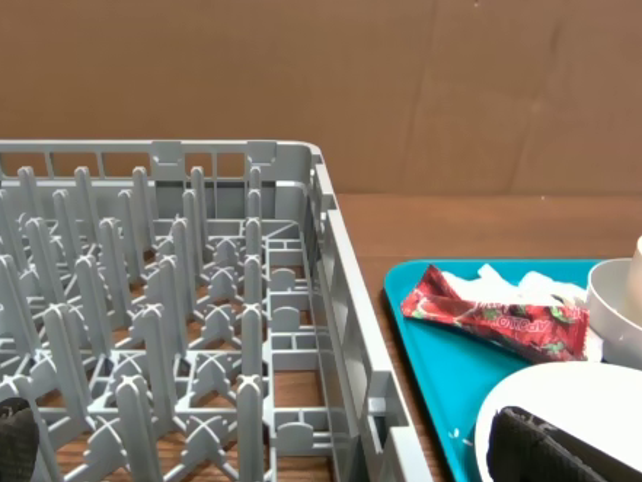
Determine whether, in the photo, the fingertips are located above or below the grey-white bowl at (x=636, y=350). Below.
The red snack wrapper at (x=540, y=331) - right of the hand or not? Yes.
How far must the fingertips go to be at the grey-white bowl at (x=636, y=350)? 32.5 cm.
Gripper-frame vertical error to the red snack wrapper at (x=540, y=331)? Down by 11.5 cm.
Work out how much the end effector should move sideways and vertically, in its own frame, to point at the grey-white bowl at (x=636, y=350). Right by 24.5 cm, down by 11.7 cm.
